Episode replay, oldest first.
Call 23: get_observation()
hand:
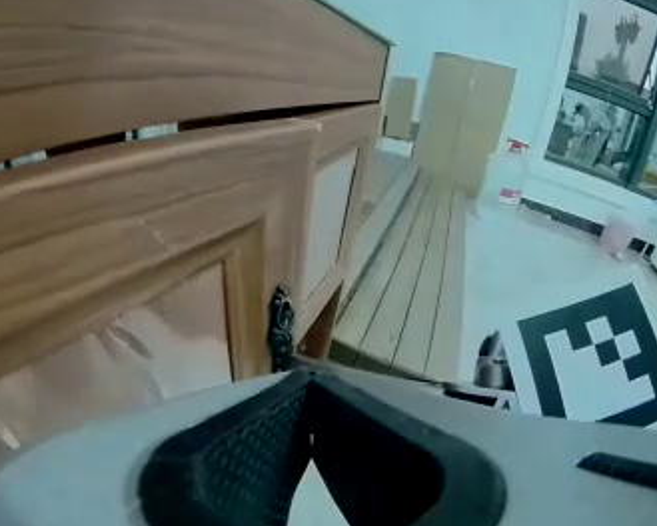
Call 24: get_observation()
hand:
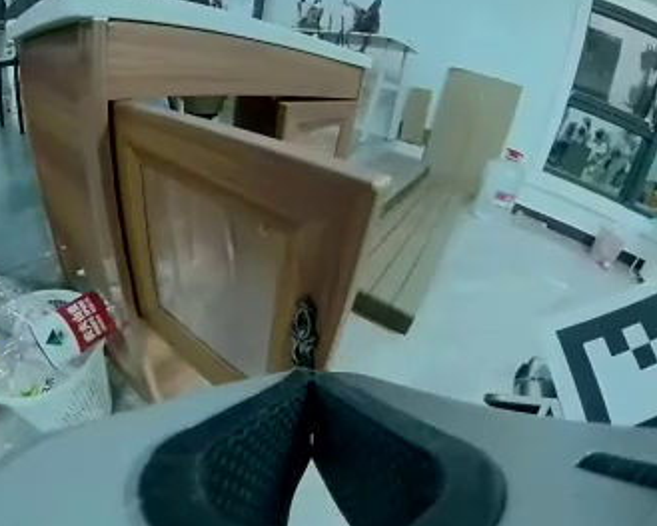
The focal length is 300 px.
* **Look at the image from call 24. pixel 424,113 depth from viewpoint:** 8 ft.
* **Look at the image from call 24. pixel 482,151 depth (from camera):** 7 ft.
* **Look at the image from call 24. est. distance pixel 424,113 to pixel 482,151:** 2 ft.
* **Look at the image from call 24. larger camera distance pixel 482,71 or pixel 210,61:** Pixel 482,71.
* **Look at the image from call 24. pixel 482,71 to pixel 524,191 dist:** 3 ft.
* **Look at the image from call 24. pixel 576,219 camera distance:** 7 ft.
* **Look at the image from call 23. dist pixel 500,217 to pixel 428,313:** 4 ft.
